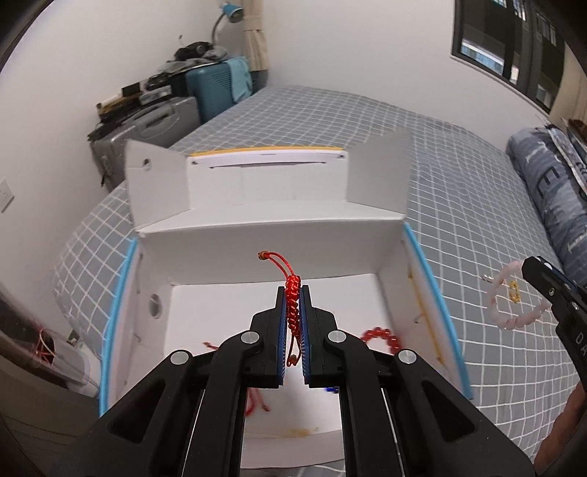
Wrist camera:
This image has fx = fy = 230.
Input: Is distance camera to pixel column 252, row 113 smaller than 1100 millimeters?
Output: Yep
Input: Quick sanity check: pixel column 293, row 136 more than 2000 millimeters out from the camera?
Output: Nope
Input: Find the depth of pixel column 203, row 369.
Output: ~63 millimeters
Input: Does pixel column 419, row 169 fall at a range of less than 800 millimeters from the camera?
Output: Yep
Input: Assess if pixel column 386, row 189 is at a larger distance from the camera than pixel column 425, row 200.
Output: Nope
Input: What distance is pixel column 351, row 314 from the camera at?
Output: ~299 millimeters
Input: Calculate the distance from pixel column 351, row 314 to pixel column 203, row 369.
Output: ~269 millimeters
